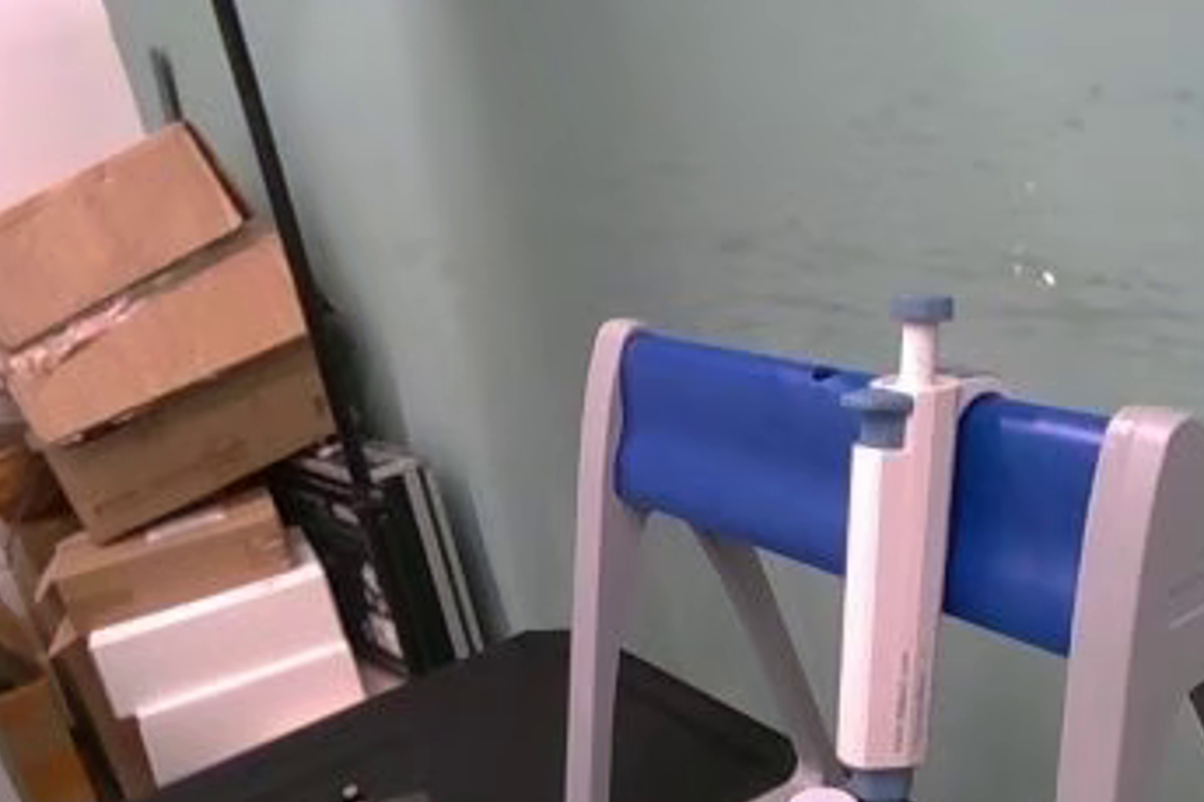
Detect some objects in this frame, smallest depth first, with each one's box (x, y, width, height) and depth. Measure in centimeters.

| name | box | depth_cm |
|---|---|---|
| white box | [91, 539, 252, 179] | 175.7 |
| cardboard box | [4, 228, 300, 217] | 179.5 |
| cardboard box | [38, 490, 252, 140] | 180.2 |
| cardboard box | [49, 620, 105, 182] | 180.2 |
| white box | [136, 637, 228, 147] | 181.0 |
| cardboard box | [46, 340, 286, 203] | 183.6 |

